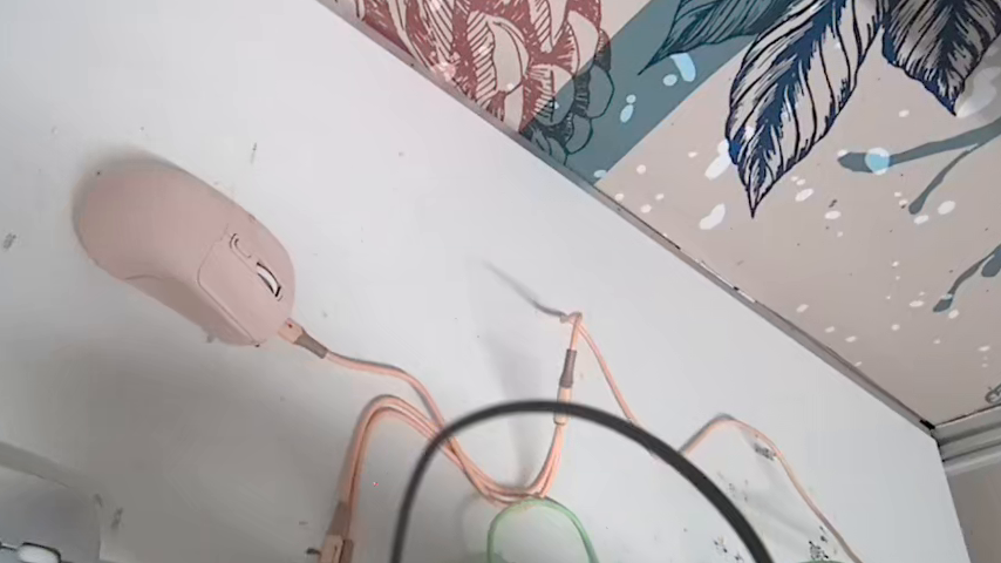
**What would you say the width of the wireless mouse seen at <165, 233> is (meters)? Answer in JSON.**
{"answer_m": 0.054}

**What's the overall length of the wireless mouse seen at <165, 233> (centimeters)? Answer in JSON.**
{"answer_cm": 10.9}

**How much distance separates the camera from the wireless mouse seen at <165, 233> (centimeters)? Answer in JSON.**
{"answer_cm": 36.0}

